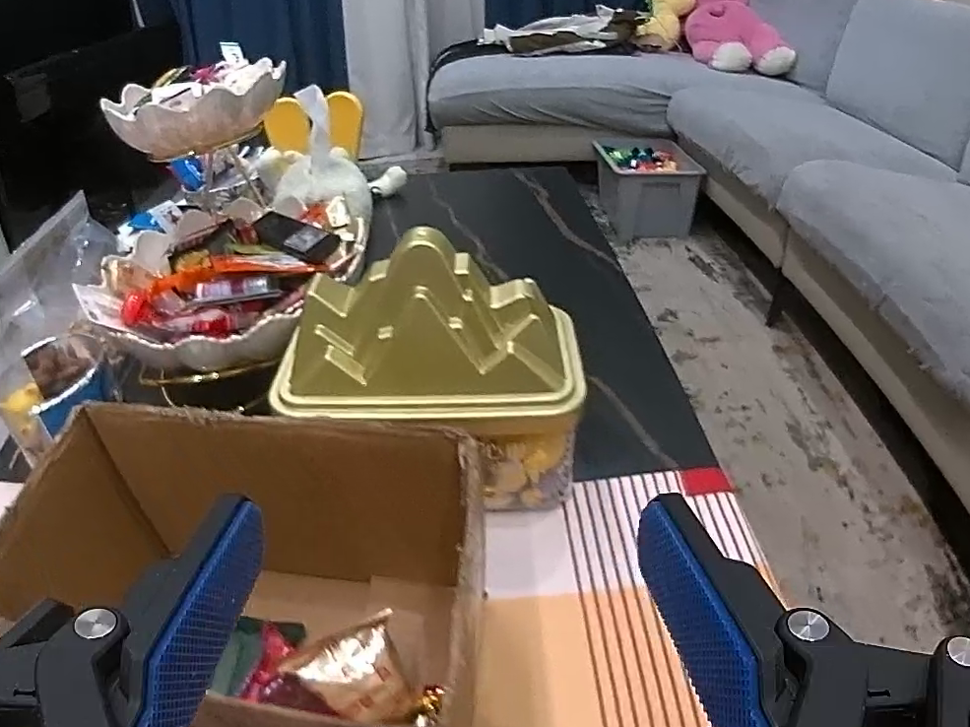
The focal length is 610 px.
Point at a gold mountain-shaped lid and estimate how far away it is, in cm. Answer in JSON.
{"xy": [422, 341], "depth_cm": 37.1}
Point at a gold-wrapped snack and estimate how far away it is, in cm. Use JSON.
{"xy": [352, 670], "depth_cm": 26.8}
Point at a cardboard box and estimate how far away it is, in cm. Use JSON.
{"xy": [368, 509], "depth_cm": 32.3}
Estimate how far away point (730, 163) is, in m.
1.307
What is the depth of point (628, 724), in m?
0.285
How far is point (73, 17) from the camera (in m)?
1.831
